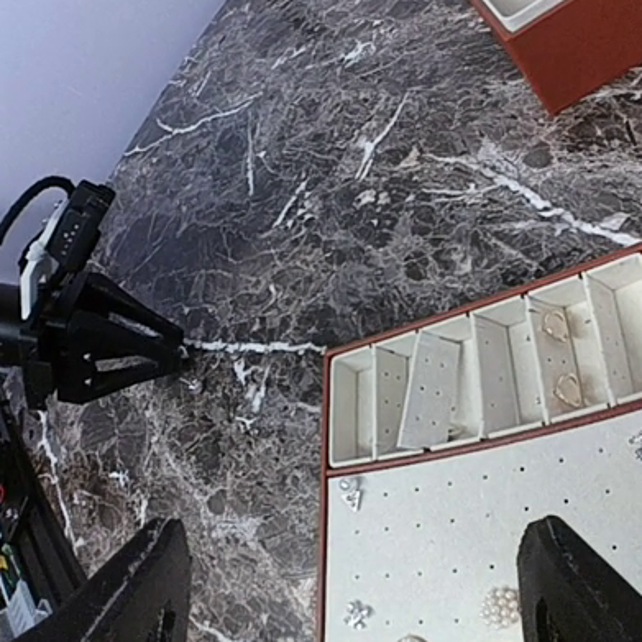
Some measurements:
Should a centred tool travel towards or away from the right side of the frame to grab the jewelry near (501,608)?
Towards.

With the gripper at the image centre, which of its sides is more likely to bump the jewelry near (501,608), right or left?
Right.

